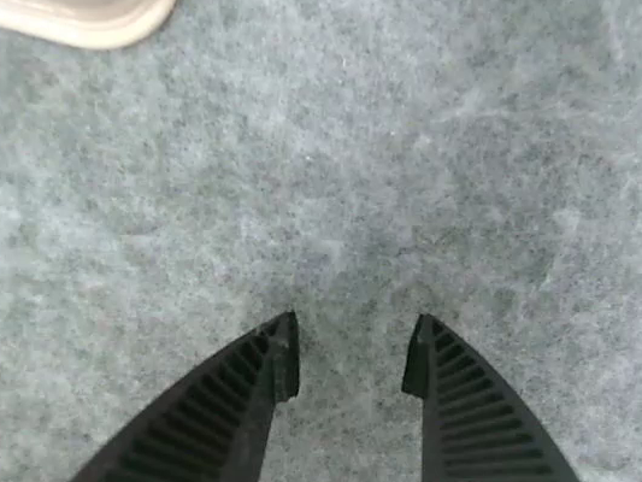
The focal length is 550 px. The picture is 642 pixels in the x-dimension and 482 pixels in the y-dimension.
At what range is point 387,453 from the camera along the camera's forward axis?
13.6 centimetres

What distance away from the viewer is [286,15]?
0.414 ft

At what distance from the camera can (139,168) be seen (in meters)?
0.12

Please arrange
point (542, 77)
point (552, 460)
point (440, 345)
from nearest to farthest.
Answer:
point (552, 460) → point (440, 345) → point (542, 77)

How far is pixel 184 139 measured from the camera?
4.87 inches

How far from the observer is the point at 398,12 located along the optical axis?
0.13 meters

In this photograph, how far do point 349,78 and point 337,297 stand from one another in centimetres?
5.2

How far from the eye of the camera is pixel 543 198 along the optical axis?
13.9cm

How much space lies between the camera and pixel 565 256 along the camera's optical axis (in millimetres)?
141

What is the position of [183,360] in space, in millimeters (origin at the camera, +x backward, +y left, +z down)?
(-126, 32, 28)

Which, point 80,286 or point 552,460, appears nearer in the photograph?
point 552,460

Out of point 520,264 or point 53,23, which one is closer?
point 53,23

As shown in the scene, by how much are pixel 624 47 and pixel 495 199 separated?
2.03 inches

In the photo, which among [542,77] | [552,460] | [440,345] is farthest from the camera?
[542,77]

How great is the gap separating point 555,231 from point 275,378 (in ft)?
0.27

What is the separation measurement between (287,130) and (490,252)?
0.06 meters

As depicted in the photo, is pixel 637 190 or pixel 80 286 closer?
pixel 80 286

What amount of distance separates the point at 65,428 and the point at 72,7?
9.2 cm

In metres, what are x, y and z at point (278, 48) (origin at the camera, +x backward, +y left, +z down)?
(-0.126, 0.010, -0.044)

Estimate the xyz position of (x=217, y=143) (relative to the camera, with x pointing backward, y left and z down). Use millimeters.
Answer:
(-125, 24, -22)

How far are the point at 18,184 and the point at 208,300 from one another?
4.8 centimetres

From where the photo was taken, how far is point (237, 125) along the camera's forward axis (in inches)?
4.95

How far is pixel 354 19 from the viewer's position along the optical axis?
0.423 feet
